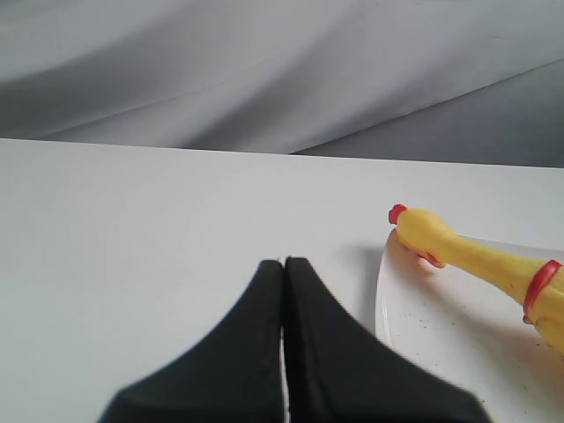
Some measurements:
- Quick one: the point at x=376, y=175 or the point at x=369, y=227, which is farther out from the camera?
- the point at x=376, y=175
- I'd like to know which is nearer the camera: the point at x=316, y=32 or the point at x=169, y=339.
- the point at x=169, y=339
- Ranking the point at x=445, y=254 and the point at x=263, y=201 by distance from the camera, which comes out farther?
- the point at x=263, y=201
- How far from the camera would you say the point at x=441, y=324 is, in mm?
- 346 millimeters
